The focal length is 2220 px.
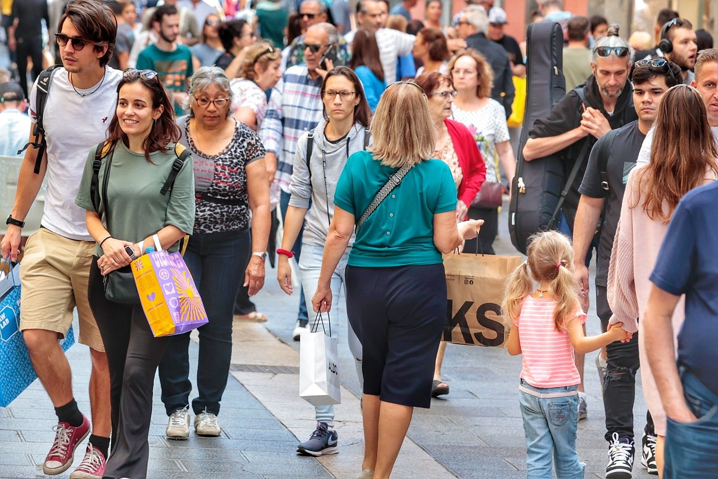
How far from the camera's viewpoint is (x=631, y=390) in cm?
1077

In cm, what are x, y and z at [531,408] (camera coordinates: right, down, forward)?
(72, 70, 923)

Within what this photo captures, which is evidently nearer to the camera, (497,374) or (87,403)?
(87,403)

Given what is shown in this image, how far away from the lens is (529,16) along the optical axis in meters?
42.7

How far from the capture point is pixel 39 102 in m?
10.2

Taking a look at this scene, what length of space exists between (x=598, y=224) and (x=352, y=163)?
2.96 m

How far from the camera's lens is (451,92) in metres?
13.4

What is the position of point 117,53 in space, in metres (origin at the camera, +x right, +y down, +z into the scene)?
(-3.35, -2.58, 30.75)

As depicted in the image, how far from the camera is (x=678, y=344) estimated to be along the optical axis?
607 cm

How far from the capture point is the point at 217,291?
11.7 meters

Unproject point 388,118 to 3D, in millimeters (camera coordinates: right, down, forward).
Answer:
(128, -525, 9633)

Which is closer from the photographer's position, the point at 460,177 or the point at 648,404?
the point at 648,404

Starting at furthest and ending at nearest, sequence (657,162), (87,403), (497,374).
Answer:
(497,374) > (87,403) > (657,162)

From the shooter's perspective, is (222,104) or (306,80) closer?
(222,104)

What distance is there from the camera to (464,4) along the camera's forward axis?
4841 centimetres

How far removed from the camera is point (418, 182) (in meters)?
9.55

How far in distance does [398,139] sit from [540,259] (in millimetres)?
817

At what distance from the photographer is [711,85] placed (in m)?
10.5

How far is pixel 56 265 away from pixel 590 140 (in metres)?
3.86

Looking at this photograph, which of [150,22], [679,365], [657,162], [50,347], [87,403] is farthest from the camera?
[150,22]

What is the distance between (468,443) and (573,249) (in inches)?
57.4

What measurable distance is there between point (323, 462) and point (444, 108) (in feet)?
10.1

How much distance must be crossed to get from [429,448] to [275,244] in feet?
32.2
